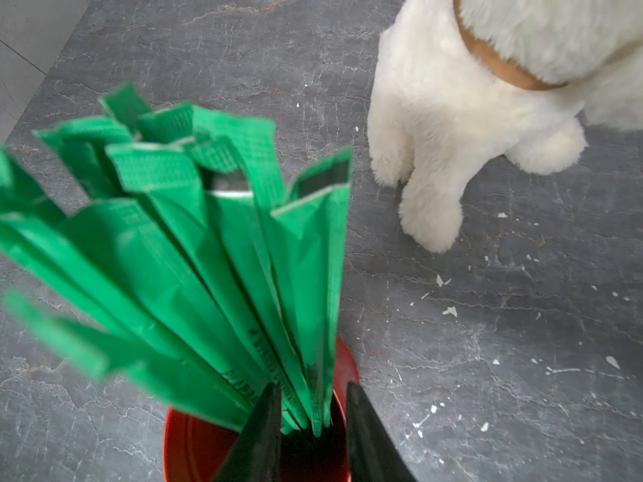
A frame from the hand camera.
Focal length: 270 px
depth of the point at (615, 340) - 0.20 meters
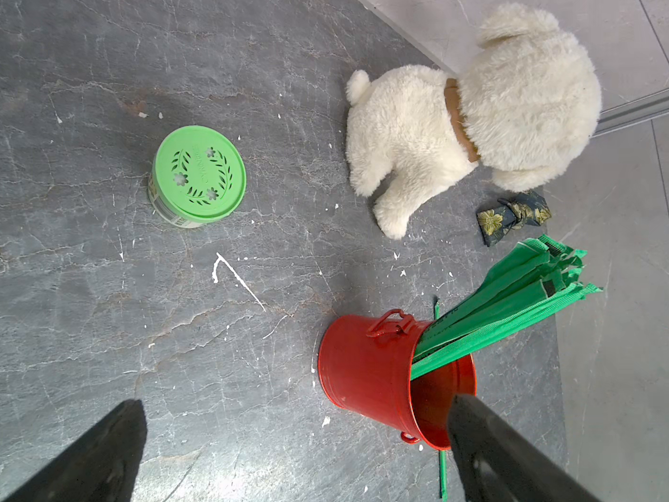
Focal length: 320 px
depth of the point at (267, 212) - 0.31 meters
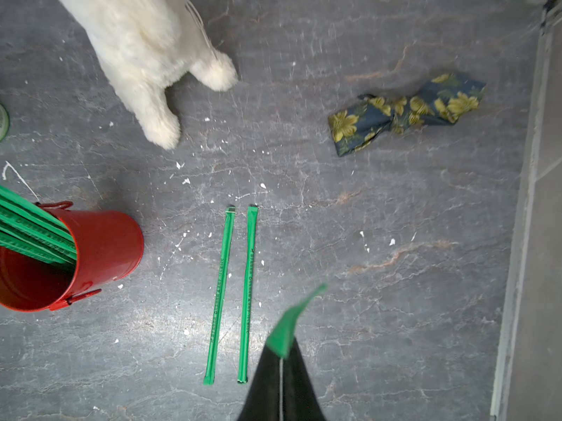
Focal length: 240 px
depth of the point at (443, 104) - 0.31 meters
